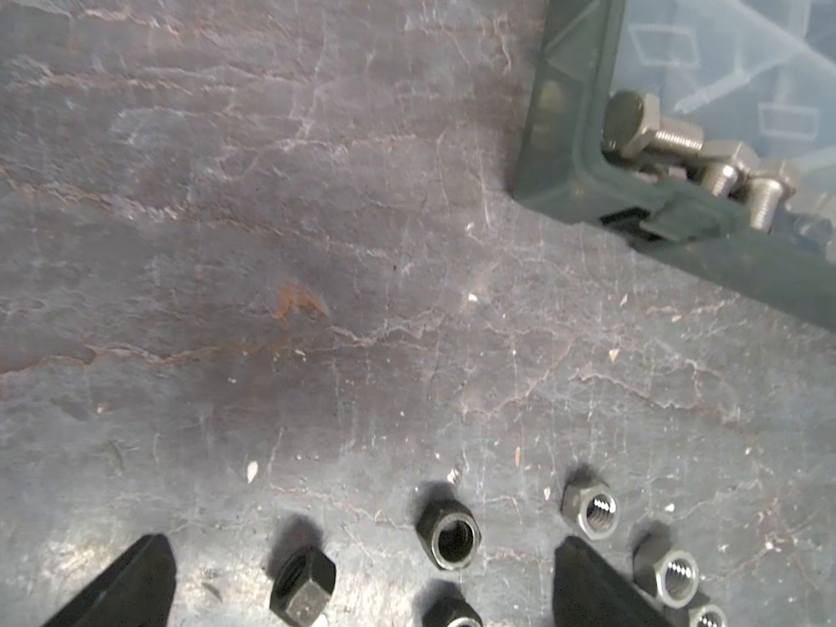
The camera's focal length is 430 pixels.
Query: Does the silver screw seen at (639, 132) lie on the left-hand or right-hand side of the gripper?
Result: Right.
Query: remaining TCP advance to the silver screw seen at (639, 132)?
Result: 0.13 meters.
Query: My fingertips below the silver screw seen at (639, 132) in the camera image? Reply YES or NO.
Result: YES.
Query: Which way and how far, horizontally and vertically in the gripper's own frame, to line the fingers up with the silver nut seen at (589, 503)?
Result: Right 0.10 meters, down 0.06 meters.
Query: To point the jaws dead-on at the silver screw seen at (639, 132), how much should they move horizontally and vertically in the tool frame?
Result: Right 0.12 meters, up 0.07 meters.
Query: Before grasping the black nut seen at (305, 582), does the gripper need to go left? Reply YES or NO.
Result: YES.
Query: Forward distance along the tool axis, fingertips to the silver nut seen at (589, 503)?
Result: 0.07 meters.
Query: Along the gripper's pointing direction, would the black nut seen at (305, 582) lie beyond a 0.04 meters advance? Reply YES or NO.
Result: NO.
